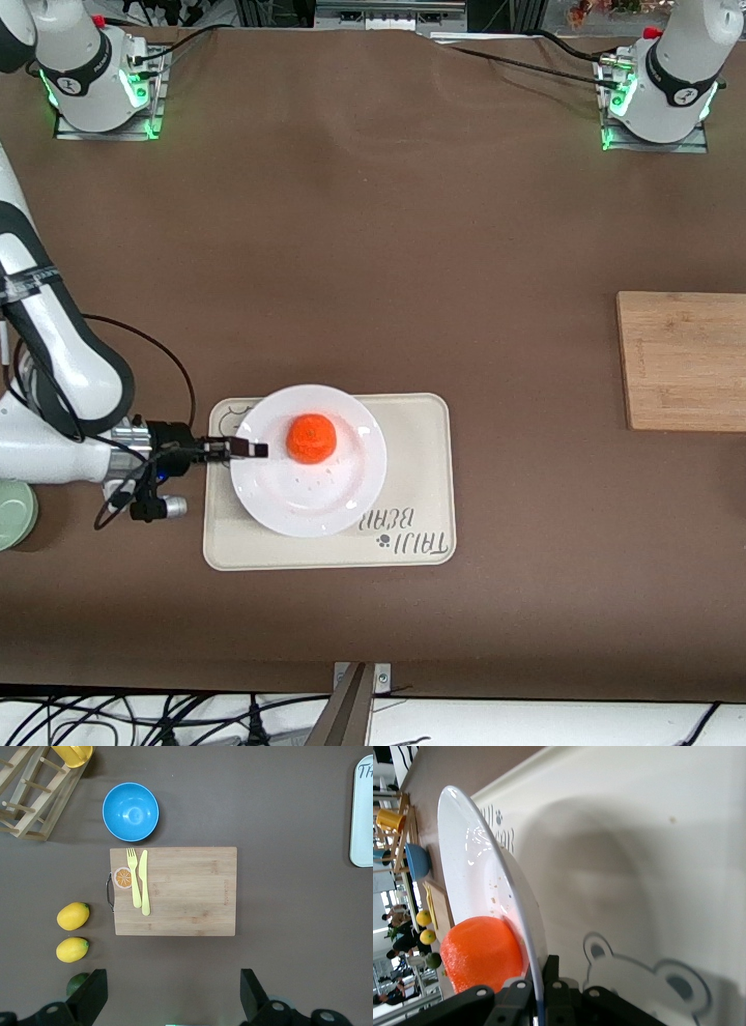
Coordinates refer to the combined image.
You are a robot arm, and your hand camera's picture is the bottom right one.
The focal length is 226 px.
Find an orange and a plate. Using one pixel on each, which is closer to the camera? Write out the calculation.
Orange: pixel (480, 953), depth ≈ 17.2 cm
Plate: pixel (484, 874), depth ≈ 22.1 cm
Compare the depths: 17.2 < 22.1
Closer: orange
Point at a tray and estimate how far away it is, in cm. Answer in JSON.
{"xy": [635, 862], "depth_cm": 14.5}
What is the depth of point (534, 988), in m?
0.112
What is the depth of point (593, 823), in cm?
16.6
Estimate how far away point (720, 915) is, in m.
0.112
